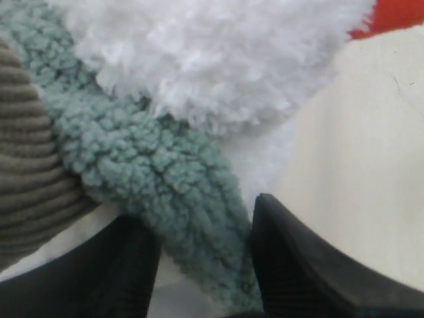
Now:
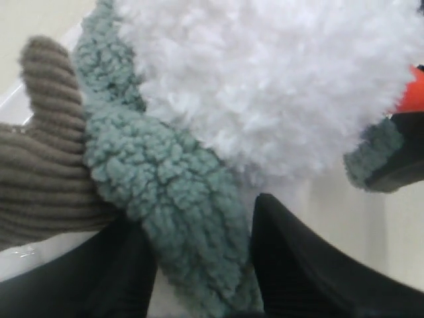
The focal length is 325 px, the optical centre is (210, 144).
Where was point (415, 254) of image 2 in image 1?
[413, 215]
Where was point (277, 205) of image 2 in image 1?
on the gripper
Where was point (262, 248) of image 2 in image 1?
on the gripper
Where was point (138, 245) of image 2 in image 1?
on the gripper
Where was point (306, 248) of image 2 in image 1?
on the gripper
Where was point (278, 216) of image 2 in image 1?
on the gripper
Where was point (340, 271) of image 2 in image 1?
on the gripper
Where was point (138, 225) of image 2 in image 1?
on the gripper
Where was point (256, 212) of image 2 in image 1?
on the gripper
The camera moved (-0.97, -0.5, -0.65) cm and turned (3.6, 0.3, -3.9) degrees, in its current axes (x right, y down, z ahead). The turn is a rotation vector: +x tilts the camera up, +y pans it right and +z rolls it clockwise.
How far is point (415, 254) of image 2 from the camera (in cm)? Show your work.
Same point in image 1: (413, 215)
Lens distortion: small
Without the rotation = (413, 215) rotated by (-3.6, -0.3, 3.9) degrees = (408, 250)
Shift in x = 408 - 415 = -7 px, too small to triangulate
Depth ~ 26.7 cm
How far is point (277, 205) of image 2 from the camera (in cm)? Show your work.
Same point in image 1: it moves with the camera, so can't triangulate
Depth ~ 10.4 cm
